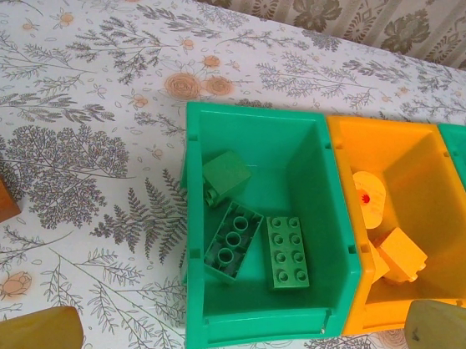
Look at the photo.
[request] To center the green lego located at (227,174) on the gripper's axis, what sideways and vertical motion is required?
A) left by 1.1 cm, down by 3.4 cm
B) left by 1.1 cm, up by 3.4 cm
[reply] A
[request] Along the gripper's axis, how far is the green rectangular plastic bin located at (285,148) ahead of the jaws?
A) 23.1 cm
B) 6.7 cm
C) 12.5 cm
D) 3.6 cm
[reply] A
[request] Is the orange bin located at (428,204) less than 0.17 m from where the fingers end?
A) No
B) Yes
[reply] A
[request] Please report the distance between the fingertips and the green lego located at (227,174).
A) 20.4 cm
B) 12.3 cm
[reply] A
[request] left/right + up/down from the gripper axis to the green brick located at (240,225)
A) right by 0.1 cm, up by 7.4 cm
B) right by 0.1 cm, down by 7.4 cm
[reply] B
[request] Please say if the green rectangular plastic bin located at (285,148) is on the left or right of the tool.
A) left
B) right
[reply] B
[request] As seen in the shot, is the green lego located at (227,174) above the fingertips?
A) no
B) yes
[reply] B
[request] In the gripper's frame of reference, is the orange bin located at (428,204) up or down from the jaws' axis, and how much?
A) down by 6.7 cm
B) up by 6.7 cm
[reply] A
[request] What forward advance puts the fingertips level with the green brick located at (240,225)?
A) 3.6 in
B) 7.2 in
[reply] B
